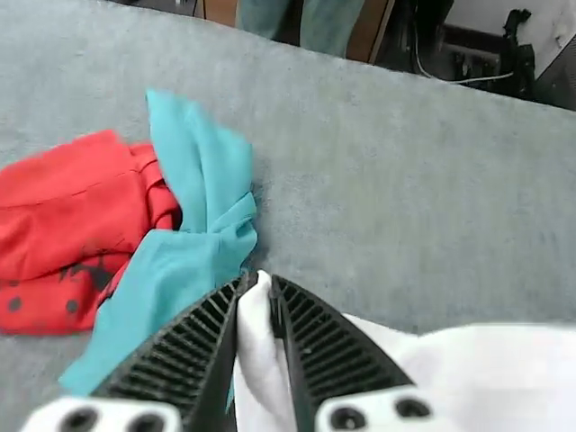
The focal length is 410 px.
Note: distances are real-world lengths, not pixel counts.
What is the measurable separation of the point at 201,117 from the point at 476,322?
0.285 meters

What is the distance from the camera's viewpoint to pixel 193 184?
1.021 ft

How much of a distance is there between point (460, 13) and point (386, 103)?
51.37 inches

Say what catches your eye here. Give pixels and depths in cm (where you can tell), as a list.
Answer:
- teal shirt (193, 226): 29.7 cm
- white shirt (450, 369)
- red shirt (73, 226): 29.5 cm

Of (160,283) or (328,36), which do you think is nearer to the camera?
(160,283)

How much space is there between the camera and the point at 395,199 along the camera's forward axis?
383mm

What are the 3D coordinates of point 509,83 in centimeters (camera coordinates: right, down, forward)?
(77.0, -43.0, 137.1)

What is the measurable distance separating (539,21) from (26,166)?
60.97 inches

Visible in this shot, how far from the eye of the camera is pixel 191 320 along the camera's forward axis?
0.105m

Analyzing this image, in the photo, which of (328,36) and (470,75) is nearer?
(328,36)

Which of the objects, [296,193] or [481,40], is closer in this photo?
[296,193]

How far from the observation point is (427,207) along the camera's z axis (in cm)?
38.3

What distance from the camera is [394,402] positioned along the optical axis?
0.245 ft

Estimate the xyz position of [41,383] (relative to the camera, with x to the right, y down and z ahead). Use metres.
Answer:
(-0.159, 0.115, 0.275)

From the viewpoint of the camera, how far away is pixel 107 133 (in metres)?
0.346

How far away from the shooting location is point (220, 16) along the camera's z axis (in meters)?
1.106

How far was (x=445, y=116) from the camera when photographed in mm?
445

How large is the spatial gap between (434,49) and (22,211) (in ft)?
5.106
